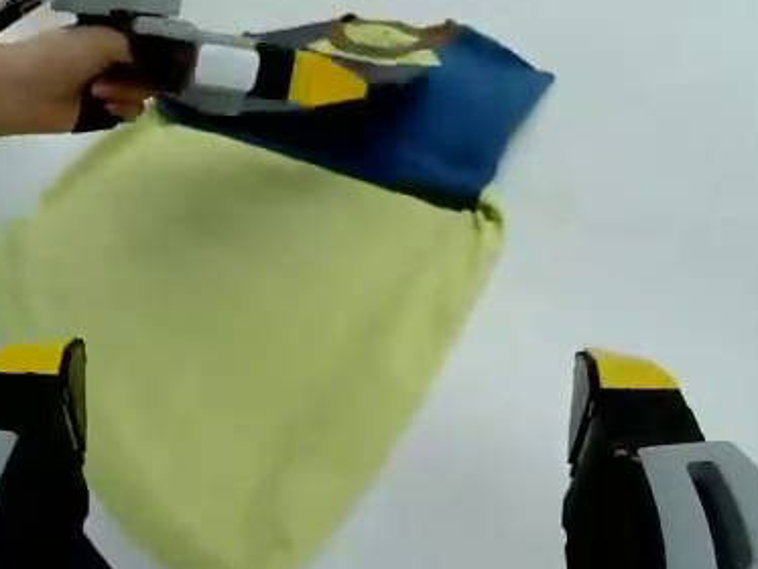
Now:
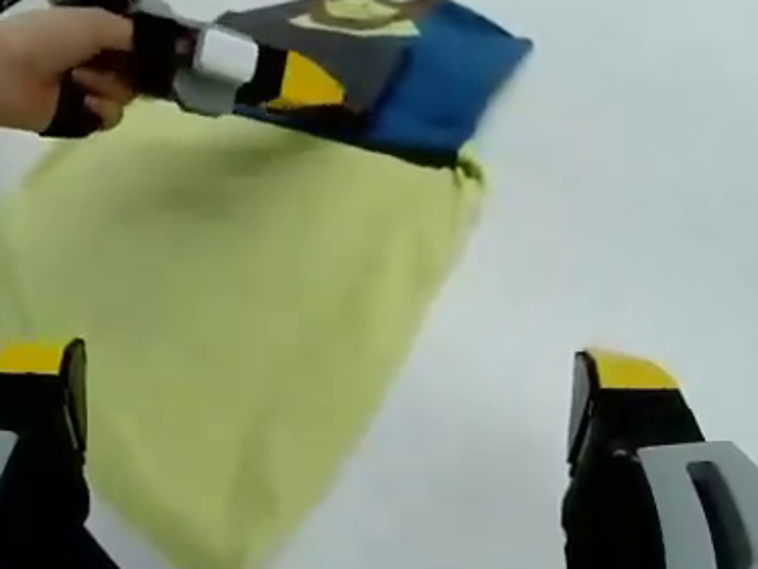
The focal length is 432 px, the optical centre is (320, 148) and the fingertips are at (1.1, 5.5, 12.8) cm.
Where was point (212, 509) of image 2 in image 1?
[225, 532]
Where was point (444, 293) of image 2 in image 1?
[463, 336]
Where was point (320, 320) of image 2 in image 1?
[337, 357]
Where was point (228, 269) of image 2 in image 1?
[245, 301]
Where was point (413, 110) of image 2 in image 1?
[434, 147]
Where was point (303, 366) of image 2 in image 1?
[321, 401]
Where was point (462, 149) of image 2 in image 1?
[483, 193]
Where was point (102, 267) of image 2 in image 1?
[118, 291]
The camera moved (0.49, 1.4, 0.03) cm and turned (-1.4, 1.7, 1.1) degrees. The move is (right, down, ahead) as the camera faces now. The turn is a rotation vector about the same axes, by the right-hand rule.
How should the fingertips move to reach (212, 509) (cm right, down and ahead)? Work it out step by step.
Same point in image 1: (225, 532)
Lens distortion: too large to triangulate
Estimated depth ≈ 12.1 cm
Right of the camera ≈ -4.2 cm
Down from the camera ≈ 14.2 cm
From the fingertips = (right, down, depth) − fingertips = (-4.2, 14.2, 12.1) − (1.1, 5.5, 12.8) = (-5.3, 8.7, -0.7) cm
Is that point where the fingertips would close? no
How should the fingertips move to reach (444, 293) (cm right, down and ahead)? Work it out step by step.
Same point in image 1: (463, 336)
Lens distortion: too large to triangulate
Estimated depth ≈ 17.7 cm
Right of the camera ≈ 5.4 cm
Down from the camera ≈ 6.4 cm
From the fingertips = (right, down, depth) − fingertips = (5.4, 6.4, 17.7) − (1.1, 5.5, 12.8) = (4.3, 0.9, 4.9) cm
Is that point where the fingertips would close? no
